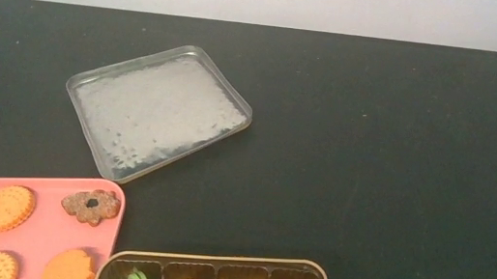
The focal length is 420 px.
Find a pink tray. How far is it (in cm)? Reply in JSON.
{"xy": [51, 234], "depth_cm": 39.2}
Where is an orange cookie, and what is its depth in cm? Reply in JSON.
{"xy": [6, 206], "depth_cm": 40.0}
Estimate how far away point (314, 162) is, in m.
0.485
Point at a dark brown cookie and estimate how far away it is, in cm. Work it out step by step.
Location: (94, 206)
Opposite edges: (65, 211), (120, 205)
Size in the image = √((120 - 65)² + (211 - 205)²) = 55 px
Real size ≈ 5.1 cm
Depth = focal length · real size / size in the image = 420 · 5.1 / 55 = 38.9 cm
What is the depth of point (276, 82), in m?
0.584
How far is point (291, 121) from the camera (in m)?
0.532
